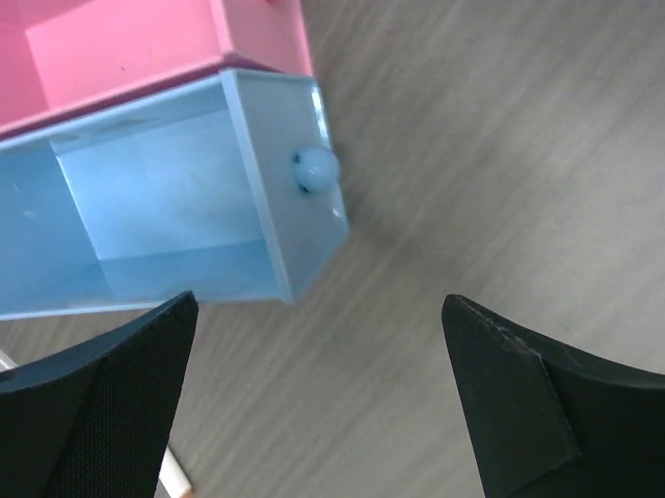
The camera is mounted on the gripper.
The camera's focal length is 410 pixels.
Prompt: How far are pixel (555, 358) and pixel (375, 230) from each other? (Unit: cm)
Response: 12.0 centimeters

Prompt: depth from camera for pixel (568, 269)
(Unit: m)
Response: 0.176 meters

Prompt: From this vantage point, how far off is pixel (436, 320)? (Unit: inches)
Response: 7.9 inches

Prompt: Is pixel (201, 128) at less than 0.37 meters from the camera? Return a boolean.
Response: true

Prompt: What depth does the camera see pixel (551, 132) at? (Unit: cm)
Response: 16.8 centimeters

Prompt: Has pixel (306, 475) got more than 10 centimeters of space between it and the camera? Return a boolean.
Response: true

